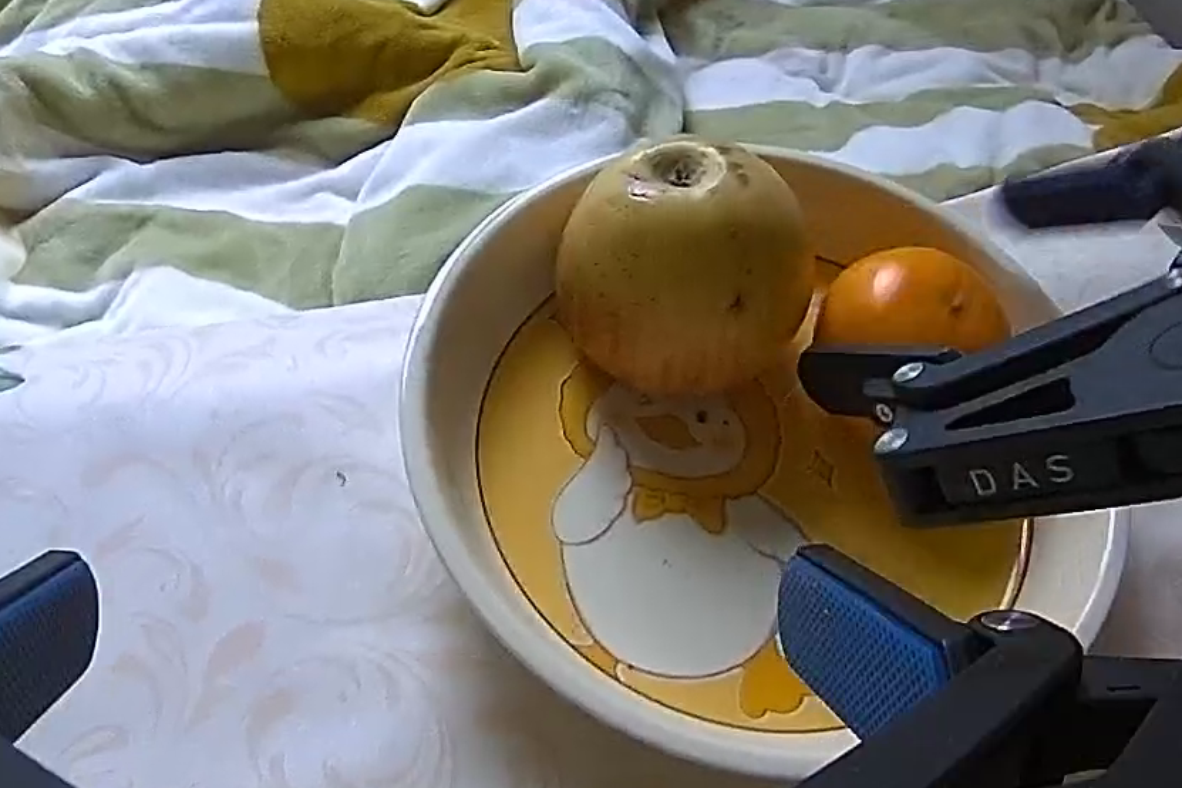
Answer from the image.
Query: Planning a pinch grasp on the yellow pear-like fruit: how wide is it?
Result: around 6.7 centimeters
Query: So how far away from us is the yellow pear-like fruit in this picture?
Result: around 25.6 centimeters
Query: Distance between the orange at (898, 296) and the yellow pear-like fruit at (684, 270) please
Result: around 5.8 centimeters
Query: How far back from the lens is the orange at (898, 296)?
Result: around 25.4 centimeters
